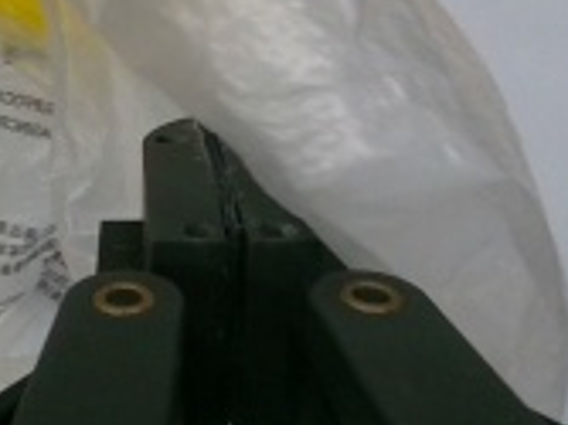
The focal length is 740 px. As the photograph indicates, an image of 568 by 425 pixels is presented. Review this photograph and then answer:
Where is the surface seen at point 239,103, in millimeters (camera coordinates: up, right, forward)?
(15, -6, 101)

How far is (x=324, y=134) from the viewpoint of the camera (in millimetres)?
97

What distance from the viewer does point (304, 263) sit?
0.082 meters

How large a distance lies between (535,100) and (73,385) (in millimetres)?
189

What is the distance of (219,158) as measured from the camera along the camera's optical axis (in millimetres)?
102

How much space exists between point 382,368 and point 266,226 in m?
0.024

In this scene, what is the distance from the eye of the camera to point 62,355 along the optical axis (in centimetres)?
6.5

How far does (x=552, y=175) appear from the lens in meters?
0.215

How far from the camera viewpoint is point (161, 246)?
0.260 feet

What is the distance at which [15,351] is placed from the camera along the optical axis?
7.54 inches

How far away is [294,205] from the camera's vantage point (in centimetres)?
9.5

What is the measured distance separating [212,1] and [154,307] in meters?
0.053

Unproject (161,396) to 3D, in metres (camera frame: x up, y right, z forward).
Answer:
(-0.015, -0.010, 0.062)

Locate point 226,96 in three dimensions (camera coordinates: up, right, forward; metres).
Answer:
(0.016, -0.008, 0.103)

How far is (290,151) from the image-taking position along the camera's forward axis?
96 millimetres

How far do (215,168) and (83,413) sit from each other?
0.044m
